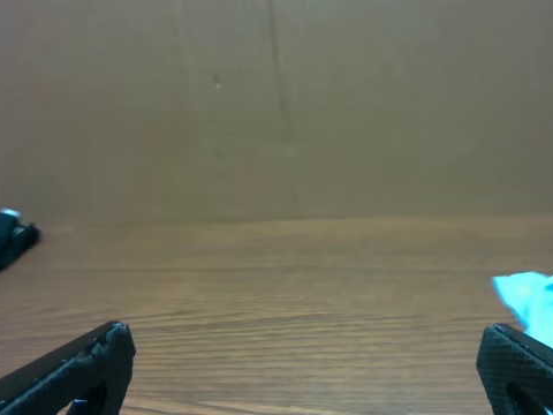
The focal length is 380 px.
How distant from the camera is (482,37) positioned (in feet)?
1.595

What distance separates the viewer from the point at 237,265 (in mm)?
538

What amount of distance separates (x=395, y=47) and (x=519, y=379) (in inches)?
20.68

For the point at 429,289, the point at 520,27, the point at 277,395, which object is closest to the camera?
the point at 277,395

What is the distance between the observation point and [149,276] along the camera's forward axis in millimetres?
543

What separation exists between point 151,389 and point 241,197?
0.369 meters

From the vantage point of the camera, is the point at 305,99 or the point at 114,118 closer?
the point at 305,99

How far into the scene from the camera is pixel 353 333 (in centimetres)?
37.9

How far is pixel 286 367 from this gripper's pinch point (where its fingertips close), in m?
0.280

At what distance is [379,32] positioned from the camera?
1.675 feet

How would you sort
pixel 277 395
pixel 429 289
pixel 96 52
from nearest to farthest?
pixel 277 395 < pixel 429 289 < pixel 96 52

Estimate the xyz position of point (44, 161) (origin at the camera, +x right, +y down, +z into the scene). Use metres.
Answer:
(-0.423, -0.084, 0.715)

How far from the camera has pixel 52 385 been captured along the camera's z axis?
7.0 cm

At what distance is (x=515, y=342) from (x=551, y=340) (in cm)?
29.1

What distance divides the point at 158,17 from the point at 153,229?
13.72 inches

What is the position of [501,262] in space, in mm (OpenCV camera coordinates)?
(288, 70, 455)

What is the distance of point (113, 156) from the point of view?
679mm

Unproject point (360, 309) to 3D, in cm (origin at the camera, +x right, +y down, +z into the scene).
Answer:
(9.4, 11.4, 41.2)

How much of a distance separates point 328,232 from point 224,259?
0.557ft

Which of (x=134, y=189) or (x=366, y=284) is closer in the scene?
(x=366, y=284)

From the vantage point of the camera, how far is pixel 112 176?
699 mm

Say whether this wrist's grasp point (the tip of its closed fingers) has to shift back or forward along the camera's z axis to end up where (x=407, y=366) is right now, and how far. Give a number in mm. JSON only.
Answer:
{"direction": "forward", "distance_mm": 235}

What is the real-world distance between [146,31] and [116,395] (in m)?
0.594

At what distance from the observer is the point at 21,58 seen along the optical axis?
24.97 inches

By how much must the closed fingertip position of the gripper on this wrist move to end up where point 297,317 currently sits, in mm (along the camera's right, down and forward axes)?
(17, 88, 320)

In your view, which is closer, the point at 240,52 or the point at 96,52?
the point at 240,52

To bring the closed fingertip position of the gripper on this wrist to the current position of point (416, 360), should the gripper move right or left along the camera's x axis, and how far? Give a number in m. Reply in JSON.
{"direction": "right", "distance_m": 0.121}
